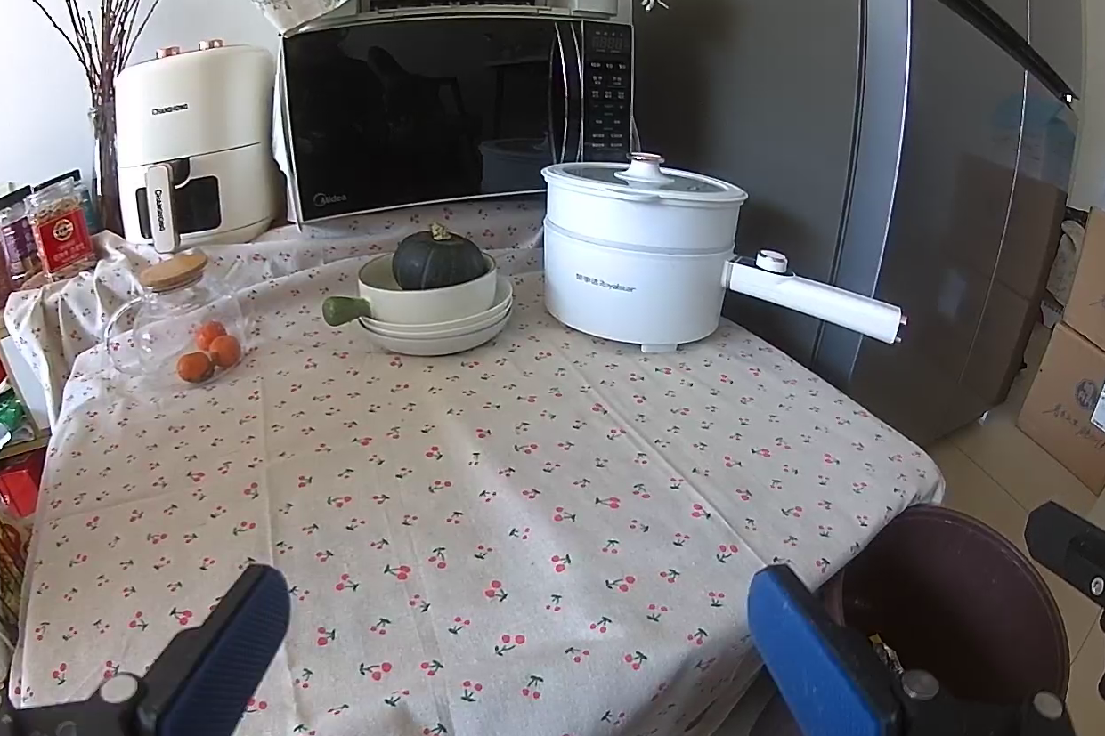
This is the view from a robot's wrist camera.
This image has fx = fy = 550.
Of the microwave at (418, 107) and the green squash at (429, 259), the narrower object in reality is the green squash.
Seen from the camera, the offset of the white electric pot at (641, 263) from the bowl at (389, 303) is 25.4 centimeters right, 4.1 centimeters up and 0.6 centimeters back.
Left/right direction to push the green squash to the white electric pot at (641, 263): right.
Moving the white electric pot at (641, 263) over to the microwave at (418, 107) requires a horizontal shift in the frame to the left.
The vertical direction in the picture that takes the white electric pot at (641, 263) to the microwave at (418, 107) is up.
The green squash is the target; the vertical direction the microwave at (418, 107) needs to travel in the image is down.
